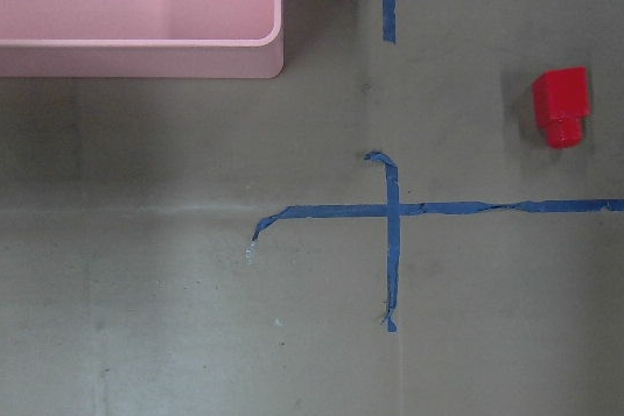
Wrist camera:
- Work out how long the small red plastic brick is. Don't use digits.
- six centimetres
